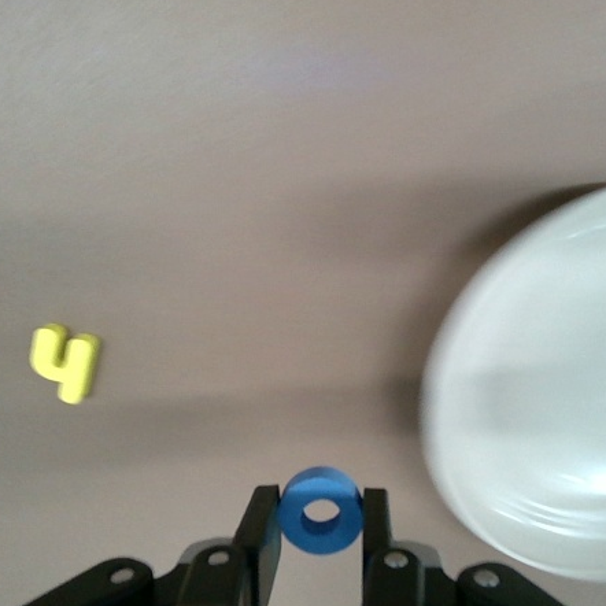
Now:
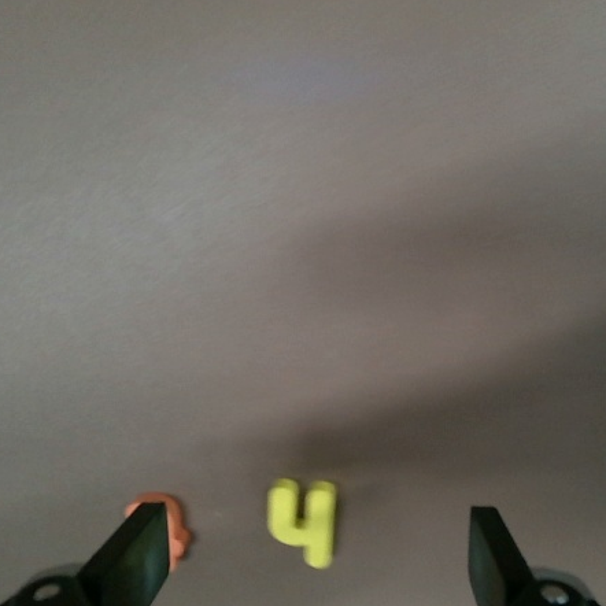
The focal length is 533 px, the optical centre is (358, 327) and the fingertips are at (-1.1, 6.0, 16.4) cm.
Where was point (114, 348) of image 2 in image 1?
out of view
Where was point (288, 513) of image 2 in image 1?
[51, 352]
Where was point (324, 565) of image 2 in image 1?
[74, 402]
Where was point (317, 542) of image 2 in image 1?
[71, 381]
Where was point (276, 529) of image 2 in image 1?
[36, 363]
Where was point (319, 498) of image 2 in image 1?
[81, 347]
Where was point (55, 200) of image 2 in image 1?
out of view
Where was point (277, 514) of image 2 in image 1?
[40, 351]
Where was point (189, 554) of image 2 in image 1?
out of view
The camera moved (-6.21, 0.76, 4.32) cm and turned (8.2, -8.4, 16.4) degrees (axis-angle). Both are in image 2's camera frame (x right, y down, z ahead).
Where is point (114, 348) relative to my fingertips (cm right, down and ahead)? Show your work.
Match in image 1: out of view, so can't triangulate
Depth by eye: about 19.6 cm
Right of the camera = (x - centre x) * depth / focal length = (114 - 358) * 19.6 / 533 = -9.0 cm
Down from the camera = (y - centre y) * depth / focal length = (348 - 327) * 19.6 / 533 = 0.8 cm
Offset = (right, down, depth) - fingertips = (-9.0, 0.8, 19.6) - (-1.1, 6.0, 16.4) = (-7.9, -5.2, 3.2) cm
Between the fingers? no
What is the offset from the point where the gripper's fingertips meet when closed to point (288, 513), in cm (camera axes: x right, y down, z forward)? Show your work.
Match in image 1: (51, 352)
Lens distortion: small
With the camera's turn undone = (51, 352) rotated by (-8.2, 8.4, -16.4) degrees = (169, 496)
Disparity in x = 169 - 288 = -119 px
Pixels from centre = 169 - 358 = -189 px
Depth = (focal length * move right - pixels from centre * move ahead) / disparity = (533 * (-6.21) - (-189) * 4.32) / (-119) = (-3309.93 - (-816.48)) / (-119) = -2493.45 / (-119) = 21.0 cm
Right of the camera = (x - centre x) * depth / focal length = (288 - 358) * 21.0 / 533 = -2.8 cm
Down from the camera = (y - centre y) * depth / focal length = (513 - 327) * 21.0 / 533 = 7.3 cm
Offset = (right, down, depth) - fingertips = (-2.8, 7.3, 21.0) - (-1.1, 6.0, 16.4) = (-1.7, 1.3, 4.6) cm
Between the fingers? no
